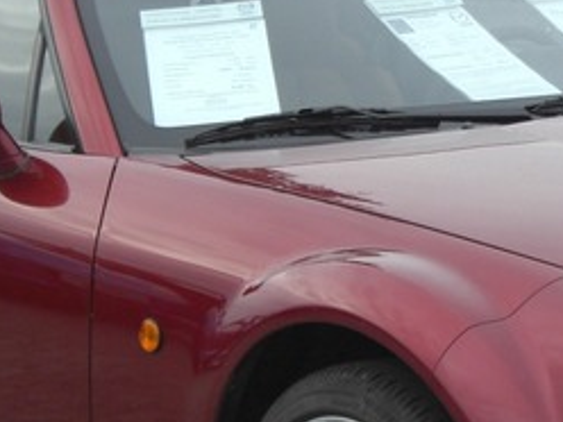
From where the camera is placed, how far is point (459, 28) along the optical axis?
223 inches

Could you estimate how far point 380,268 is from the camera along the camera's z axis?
461cm

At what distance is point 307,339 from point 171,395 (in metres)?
0.32

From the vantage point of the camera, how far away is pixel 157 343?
502cm

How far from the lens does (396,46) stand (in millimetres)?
5568

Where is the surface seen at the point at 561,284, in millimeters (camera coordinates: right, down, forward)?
(450, 118, 4415)

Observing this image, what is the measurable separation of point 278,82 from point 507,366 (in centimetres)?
126

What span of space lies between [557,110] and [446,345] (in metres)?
1.21

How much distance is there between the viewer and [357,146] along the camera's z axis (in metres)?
5.22

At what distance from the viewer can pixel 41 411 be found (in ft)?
17.6

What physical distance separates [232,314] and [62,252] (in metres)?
0.54

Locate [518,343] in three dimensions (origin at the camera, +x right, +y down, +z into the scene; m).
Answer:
(0.38, 0.21, 4.36)

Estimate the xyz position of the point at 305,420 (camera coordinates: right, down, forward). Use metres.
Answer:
(0.04, 0.36, 4.72)

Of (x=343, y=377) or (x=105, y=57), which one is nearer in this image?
(x=343, y=377)

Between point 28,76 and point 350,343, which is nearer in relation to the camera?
point 350,343

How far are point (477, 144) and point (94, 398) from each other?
0.87m

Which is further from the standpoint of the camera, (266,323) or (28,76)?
(28,76)

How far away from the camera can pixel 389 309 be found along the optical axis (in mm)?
4525

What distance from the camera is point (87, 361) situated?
5199mm

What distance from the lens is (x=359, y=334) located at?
470cm

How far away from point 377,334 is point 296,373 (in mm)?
433
